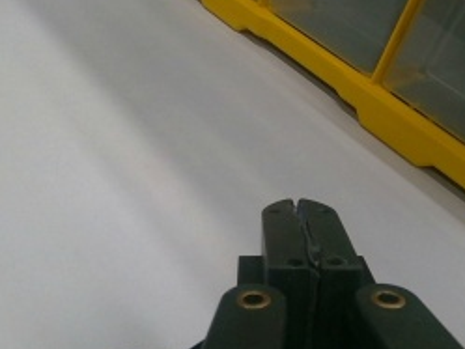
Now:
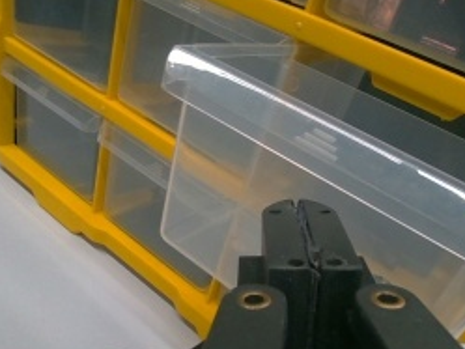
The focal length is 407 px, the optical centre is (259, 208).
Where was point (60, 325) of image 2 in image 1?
[232, 87]
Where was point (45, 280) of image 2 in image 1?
[215, 56]
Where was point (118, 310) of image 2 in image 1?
[281, 88]
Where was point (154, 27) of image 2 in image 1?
out of view
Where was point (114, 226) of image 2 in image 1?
[278, 20]
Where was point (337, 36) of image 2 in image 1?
out of view
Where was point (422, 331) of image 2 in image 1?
on the gripper
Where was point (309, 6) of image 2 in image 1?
out of view
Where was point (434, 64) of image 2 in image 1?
out of view
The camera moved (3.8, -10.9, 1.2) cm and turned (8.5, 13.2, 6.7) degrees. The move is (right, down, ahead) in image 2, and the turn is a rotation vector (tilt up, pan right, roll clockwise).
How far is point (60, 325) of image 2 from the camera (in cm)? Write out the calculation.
In image 1: (232, 87)
Lens distortion: small
Corrected for the turn = (232, 87) rotated by (-8.5, -13.2, -6.7) degrees = (126, 156)
Shift in y = 156 - 325 = -169 px
Pixels from centre = 156 - 208 = -52 px
Depth = (focal length * move down - pixels from centre * move ahead) / shift = (407 * (-10.9) - (-52) * 1.2) / (-169) = (-4436.3 - (-62.4)) / (-169) = -4373.9 / (-169) = 25.9 cm
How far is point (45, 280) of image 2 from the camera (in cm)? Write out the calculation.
In image 1: (215, 56)
Lens distortion: small
Corrected for the turn = (215, 56) rotated by (-8.5, -13.2, -6.7) degrees = (105, 127)
Shift in y = 127 - 280 = -153 px
Pixels from centre = 127 - 208 = -81 px
Depth = (focal length * move down - pixels from centre * move ahead) / shift = (407 * (-10.9) - (-81) * 1.2) / (-153) = (-4436.3 - (-97.2)) / (-153) = -4339.1 / (-153) = 28.4 cm
